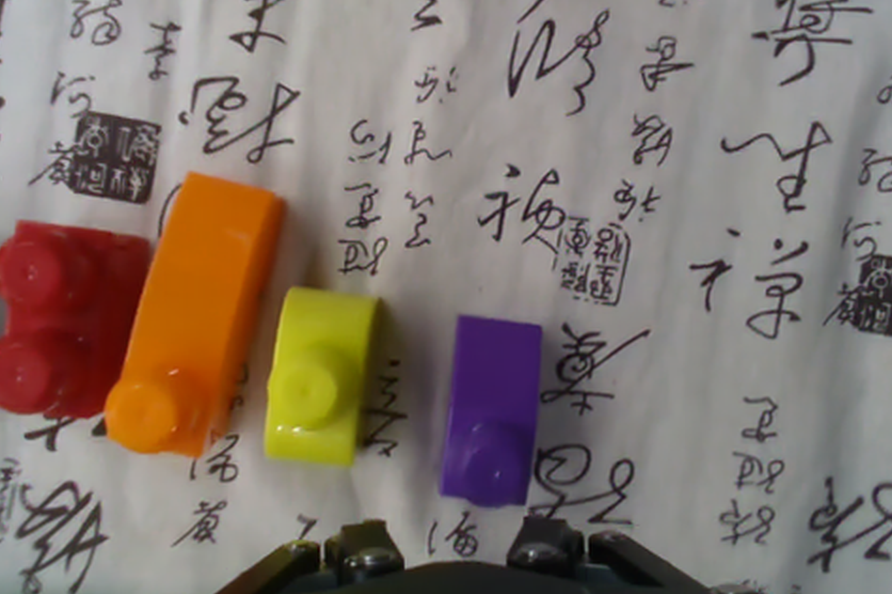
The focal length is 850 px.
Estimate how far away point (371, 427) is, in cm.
32.0
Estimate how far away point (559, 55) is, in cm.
32.0
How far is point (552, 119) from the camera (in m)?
0.32
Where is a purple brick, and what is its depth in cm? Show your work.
Pixel: (495, 359)
Opposite edges: (450, 408), (534, 417)
Apparent size = √((534 − 450)² + (417 − 408)²) = 84 px
Real size ≈ 2.9 cm
Distance from the camera = focal length × real size / apparent size = 850 × 2.9 / 84 = 29.3 cm
